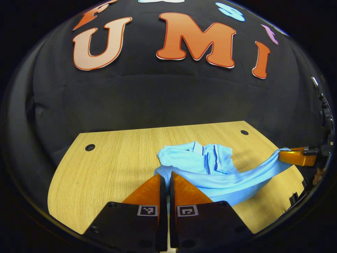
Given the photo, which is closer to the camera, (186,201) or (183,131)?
(186,201)

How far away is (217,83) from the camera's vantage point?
472 millimetres

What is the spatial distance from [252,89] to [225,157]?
1.577ft

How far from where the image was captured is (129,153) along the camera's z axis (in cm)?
43.3

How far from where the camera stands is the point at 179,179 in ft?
0.396

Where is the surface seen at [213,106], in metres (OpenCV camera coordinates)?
(0.247, -0.127, 0.573)

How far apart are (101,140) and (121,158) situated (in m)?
0.198

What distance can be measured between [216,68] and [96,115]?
0.641m

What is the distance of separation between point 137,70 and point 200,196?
478 mm

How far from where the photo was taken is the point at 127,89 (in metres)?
0.445

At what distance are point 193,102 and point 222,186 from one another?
0.460m

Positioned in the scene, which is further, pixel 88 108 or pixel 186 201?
pixel 88 108

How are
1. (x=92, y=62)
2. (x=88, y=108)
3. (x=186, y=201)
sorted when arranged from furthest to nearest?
(x=88, y=108) > (x=92, y=62) > (x=186, y=201)

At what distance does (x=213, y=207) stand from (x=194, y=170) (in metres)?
0.315

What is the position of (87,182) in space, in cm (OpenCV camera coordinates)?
(-29.0, 22.2, 27.4)

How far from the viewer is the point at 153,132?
23.00 inches

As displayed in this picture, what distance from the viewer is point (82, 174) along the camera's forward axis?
298 millimetres

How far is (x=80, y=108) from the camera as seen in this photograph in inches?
17.48

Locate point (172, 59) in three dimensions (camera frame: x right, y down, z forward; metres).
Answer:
(0.017, -0.305, 0.374)

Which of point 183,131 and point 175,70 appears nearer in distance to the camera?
point 175,70

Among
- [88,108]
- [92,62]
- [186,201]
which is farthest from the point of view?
[88,108]

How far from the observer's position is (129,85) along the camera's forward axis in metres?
0.432

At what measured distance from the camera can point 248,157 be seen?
1.271 feet
